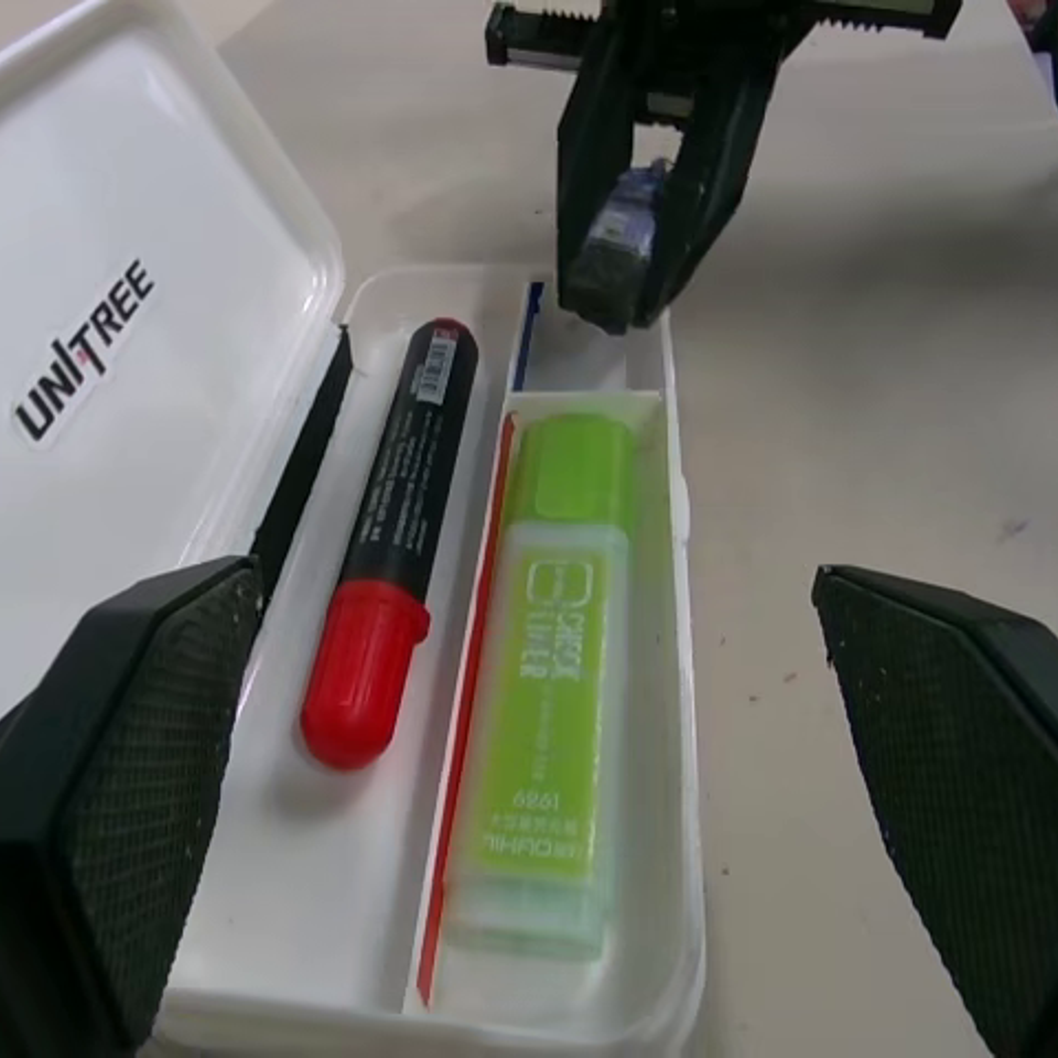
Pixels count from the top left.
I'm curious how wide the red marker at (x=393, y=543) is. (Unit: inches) 0.7 inches
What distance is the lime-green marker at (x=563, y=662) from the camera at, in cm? 15.0 centimetres
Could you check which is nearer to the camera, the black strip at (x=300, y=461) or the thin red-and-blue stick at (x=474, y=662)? the thin red-and-blue stick
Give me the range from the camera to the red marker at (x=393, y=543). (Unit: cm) 17.4 centimetres
